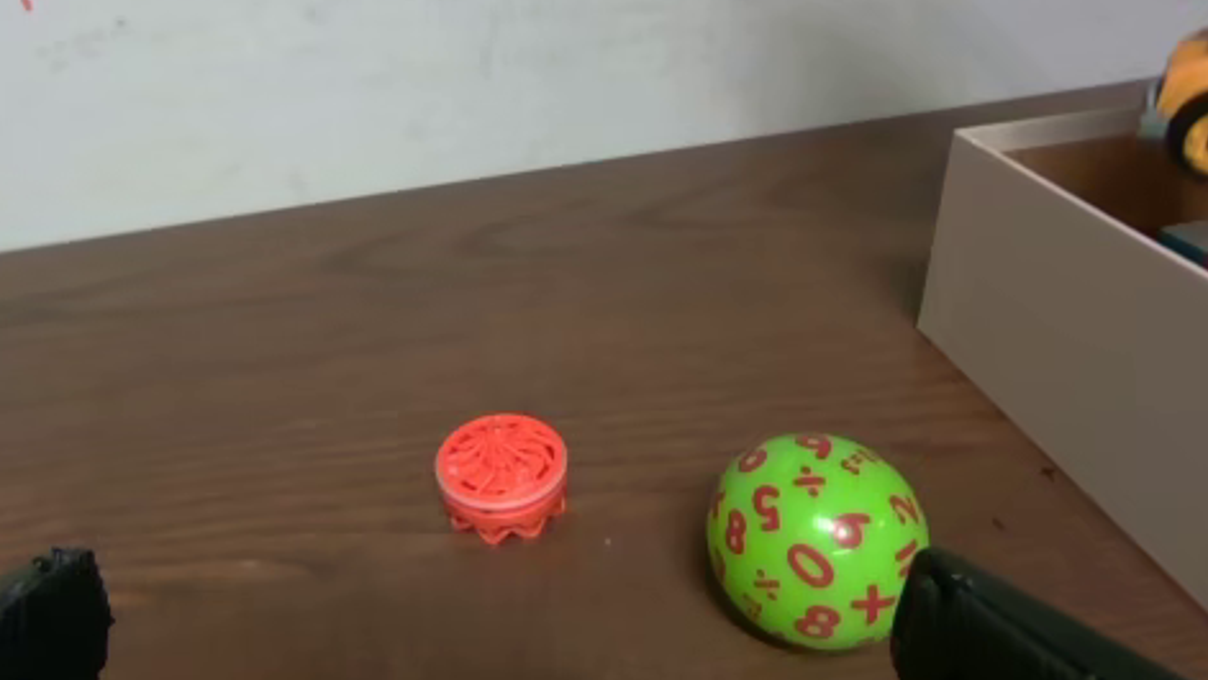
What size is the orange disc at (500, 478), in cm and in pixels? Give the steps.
Physical span ≈ 4.9 cm
Edge pixels: (437, 478), (565, 478)
Span in the image = 565 - 437 = 128 px
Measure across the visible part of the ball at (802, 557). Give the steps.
Physical span ≈ 6.2 cm
Edge pixels: (770, 631), (854, 441)
Span in the image = √((854 - 770)² + (631 - 441)²) = 208 px
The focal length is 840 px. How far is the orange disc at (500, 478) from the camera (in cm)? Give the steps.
Distance = focal length × physical span / span in the image = 840 × 4.9 / 128 = 32.2 cm
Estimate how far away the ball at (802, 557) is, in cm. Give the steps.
Distance = focal length × physical span / span in the image = 840 × 6.2 / 208 = 25.0 cm
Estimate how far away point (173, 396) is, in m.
0.424
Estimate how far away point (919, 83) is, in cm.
61.4
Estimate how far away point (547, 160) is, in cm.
60.9
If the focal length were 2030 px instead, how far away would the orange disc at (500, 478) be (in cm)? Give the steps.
Distance = focal length × physical span / span in the image = 2030 × 4.9 / 128 = 77.7 cm
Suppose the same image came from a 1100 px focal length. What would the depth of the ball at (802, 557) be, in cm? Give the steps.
Distance = focal length × physical span / span in the image = 1100 × 6.2 / 208 = 32.8 cm
